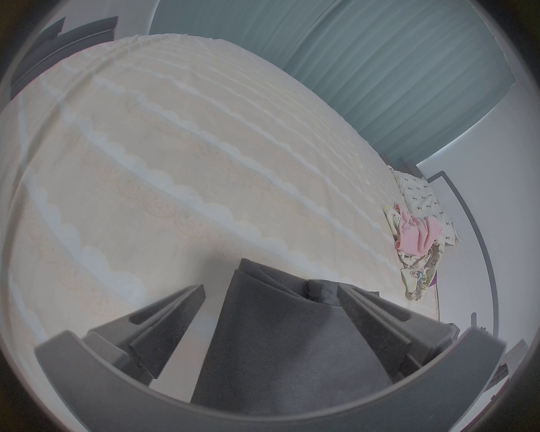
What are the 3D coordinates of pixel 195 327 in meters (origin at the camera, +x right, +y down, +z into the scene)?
(-0.048, 0.071, 0.074)

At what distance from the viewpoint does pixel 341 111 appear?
1.088m

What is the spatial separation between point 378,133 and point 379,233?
57.63 inches

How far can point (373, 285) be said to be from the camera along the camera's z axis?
0.189m

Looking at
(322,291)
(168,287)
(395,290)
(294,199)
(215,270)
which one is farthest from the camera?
(395,290)

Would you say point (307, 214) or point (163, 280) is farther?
point (307, 214)

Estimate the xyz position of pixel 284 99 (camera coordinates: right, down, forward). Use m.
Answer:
(0.041, -0.329, 0.346)

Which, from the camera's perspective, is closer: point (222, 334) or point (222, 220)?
point (222, 334)

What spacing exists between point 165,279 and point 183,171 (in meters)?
0.088

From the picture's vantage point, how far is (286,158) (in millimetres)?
203

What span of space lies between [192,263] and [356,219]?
0.840 ft

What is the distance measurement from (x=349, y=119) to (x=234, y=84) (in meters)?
1.354

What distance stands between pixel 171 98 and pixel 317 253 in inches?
10.71

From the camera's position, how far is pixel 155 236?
85 millimetres

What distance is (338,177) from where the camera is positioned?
275mm

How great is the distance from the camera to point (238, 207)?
0.422ft

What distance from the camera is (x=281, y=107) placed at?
0.298 m

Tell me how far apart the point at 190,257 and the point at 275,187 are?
0.112 metres

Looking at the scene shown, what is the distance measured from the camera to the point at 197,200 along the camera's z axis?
11.1cm

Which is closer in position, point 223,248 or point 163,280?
point 163,280

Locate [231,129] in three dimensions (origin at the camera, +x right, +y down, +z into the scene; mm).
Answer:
(-50, -112, 170)

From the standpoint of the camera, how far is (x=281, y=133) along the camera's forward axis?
23.3 centimetres

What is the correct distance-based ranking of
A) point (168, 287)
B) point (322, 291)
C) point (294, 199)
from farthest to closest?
point (294, 199) > point (322, 291) > point (168, 287)
